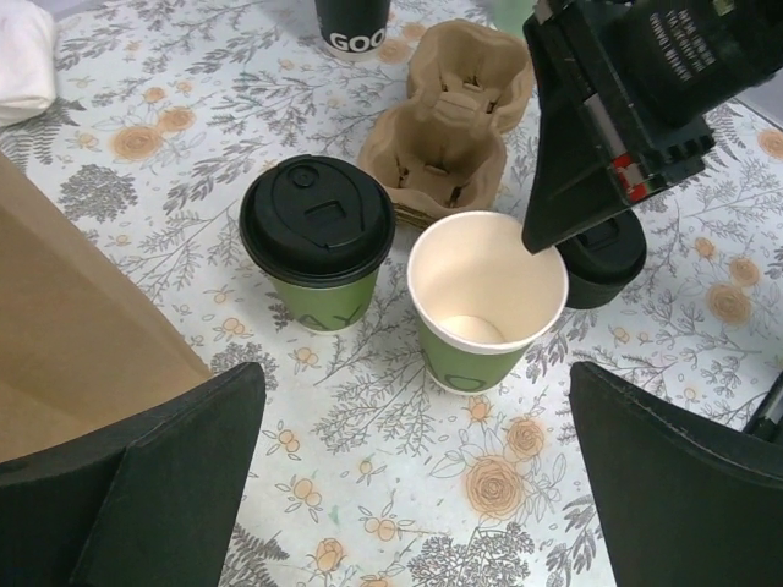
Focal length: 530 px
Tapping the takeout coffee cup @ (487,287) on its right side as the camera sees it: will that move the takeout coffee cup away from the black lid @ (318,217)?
No.
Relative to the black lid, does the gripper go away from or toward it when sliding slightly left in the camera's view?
Toward.
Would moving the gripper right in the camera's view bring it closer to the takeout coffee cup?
Yes.
